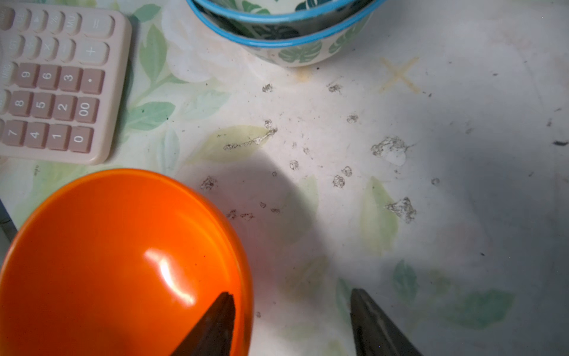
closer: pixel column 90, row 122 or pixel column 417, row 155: pixel column 417, row 155
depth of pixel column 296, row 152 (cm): 13.7
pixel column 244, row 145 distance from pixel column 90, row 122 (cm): 11.8
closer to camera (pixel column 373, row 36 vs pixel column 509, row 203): pixel column 509, row 203
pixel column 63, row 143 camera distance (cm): 14.6
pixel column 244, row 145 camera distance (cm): 14.3
